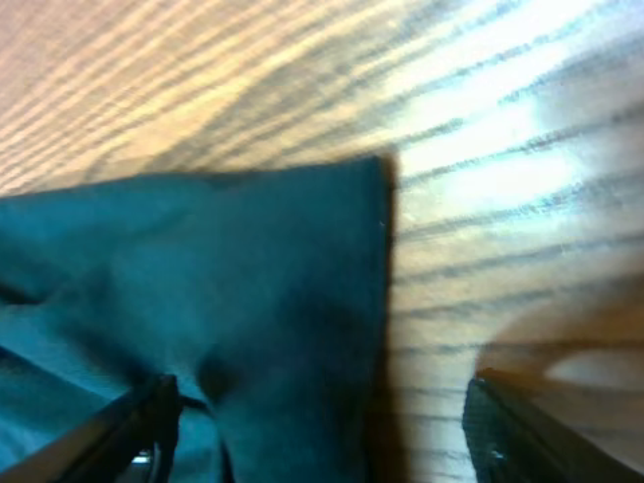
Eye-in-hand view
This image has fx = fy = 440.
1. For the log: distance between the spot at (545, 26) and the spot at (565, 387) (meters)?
0.070m.
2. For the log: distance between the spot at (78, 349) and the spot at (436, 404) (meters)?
0.124m.
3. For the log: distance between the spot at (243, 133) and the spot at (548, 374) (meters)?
0.095m.
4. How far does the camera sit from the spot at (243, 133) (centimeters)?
12.0cm.
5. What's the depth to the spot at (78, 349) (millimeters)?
154mm.
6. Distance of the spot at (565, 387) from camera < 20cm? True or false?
True.
